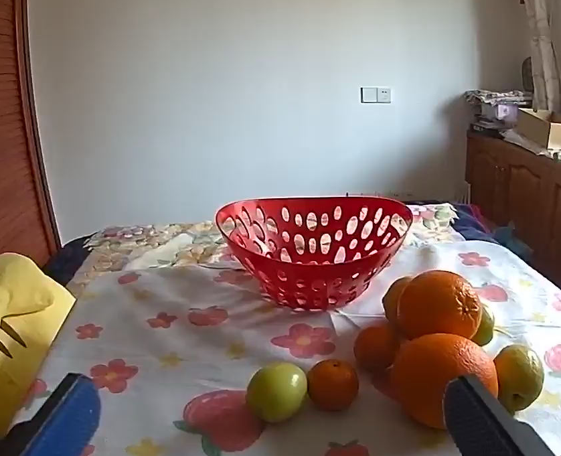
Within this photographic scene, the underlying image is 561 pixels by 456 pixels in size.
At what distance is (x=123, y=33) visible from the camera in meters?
1.927

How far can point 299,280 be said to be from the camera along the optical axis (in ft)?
1.450

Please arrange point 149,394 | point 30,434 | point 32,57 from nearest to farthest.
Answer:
point 30,434
point 149,394
point 32,57

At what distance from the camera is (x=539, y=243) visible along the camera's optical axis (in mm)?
1680

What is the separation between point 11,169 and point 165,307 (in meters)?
0.858

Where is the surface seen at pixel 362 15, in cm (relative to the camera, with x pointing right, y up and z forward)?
(44.8, 116.6, 200.7)

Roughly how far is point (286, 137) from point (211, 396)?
1979 mm

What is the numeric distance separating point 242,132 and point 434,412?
2053mm

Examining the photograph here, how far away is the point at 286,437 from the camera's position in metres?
0.311

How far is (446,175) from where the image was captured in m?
2.366

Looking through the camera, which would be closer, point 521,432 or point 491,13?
point 521,432

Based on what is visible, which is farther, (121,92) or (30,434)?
(121,92)

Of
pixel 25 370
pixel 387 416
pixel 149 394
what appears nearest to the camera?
pixel 387 416

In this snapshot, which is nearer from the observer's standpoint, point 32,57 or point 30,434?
point 30,434

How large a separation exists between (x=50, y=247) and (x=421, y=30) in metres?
2.133

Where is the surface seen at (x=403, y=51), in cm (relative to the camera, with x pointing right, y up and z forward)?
(68.7, 100.0, 209.0)

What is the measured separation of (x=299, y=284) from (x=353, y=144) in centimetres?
193.6

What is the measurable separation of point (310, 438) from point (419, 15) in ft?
7.636

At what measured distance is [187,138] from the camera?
85.75 inches

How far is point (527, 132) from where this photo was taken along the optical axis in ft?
5.747

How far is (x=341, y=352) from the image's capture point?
0.416 m

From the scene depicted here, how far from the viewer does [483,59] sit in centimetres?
211.7

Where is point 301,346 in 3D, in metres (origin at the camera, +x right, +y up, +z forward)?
(0.023, -0.128, 0.432)
